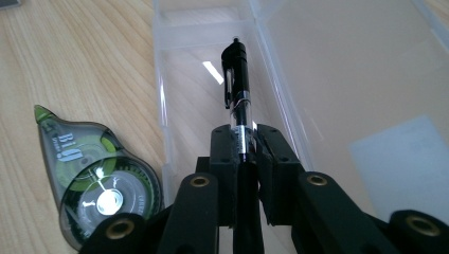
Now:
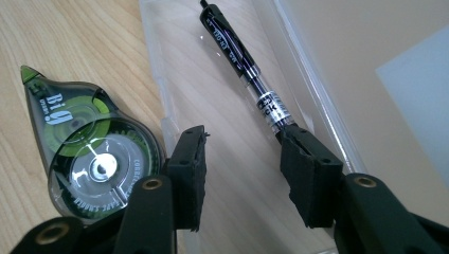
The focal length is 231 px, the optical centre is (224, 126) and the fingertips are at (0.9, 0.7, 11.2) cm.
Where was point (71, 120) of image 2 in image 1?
[81, 158]
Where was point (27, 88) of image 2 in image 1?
[40, 126]
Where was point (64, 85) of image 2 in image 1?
[74, 124]
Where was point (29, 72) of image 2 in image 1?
[41, 111]
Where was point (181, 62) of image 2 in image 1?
[185, 109]
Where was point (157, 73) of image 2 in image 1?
[164, 118]
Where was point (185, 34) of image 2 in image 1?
[190, 81]
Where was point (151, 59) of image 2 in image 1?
[159, 103]
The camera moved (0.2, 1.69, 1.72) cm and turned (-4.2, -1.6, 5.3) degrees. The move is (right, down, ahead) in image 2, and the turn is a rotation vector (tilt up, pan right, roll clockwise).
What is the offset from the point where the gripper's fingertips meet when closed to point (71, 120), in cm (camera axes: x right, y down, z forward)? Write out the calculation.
Match in image 1: (81, 158)
Lens distortion: small
Without the rotation = (81, 158) rotated by (4.2, 1.6, -5.3) degrees = (94, 153)
Shift in y = 153 − 120 = 33 px
Pixels from centre = 153 − 126 = 27 px
Depth = (focal length × move down − pixels from centre × move ahead) / shift = (231 × 1.69 − 27 × 1.72) / 33 = (390.39 − 46.44) / 33 = 343.95 / 33 = 10.4 cm
Right of the camera = (x − centre x) × depth / focal length = (71 − 224) × 10.4 / 231 = -6.9 cm
Down from the camera = (y − centre y) × depth / focal length = (120 − 126) × 10.4 / 231 = -0.3 cm
Offset = (right, down, depth) − fingertips = (-6.9, -0.3, 10.4) − (0.9, 0.7, 11.2) = (-7.8, -1.0, -0.8) cm
Between the fingers? no
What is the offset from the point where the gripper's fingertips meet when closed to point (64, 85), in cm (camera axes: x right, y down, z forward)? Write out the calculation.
Match in image 1: (74, 124)
Lens distortion: small
Without the rotation = (74, 124) rotated by (4.2, 1.6, -5.3) degrees = (83, 121)
Shift in y = 121 − 85 = 36 px
Pixels from centre = 121 − 126 = -5 px
Depth = (focal length × move down − pixels from centre × move ahead) / shift = (231 × 1.69 − (-5) × 1.72) / 36 = (390.39 − (-8.6)) / 36 = 398.99 / 36 = 11.1 cm
Right of the camera = (x − centre x) × depth / focal length = (64 − 224) × 11.1 / 231 = -7.7 cm
Down from the camera = (y − centre y) × depth / focal length = (85 − 126) × 11.1 / 231 = -2.0 cm
Offset = (right, down, depth) − fingertips = (-7.7, -2.0, 11.1) − (0.9, 0.7, 11.2) = (-8.6, -2.7, -0.1) cm
Between the fingers? no
